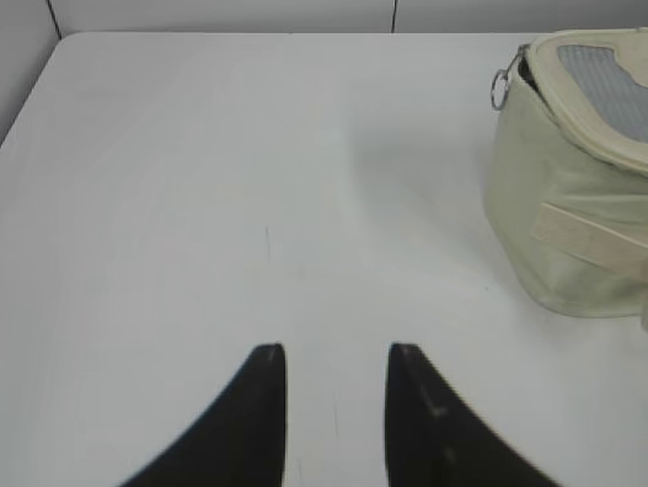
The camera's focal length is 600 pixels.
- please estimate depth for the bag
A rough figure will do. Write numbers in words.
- thirty-four centimetres
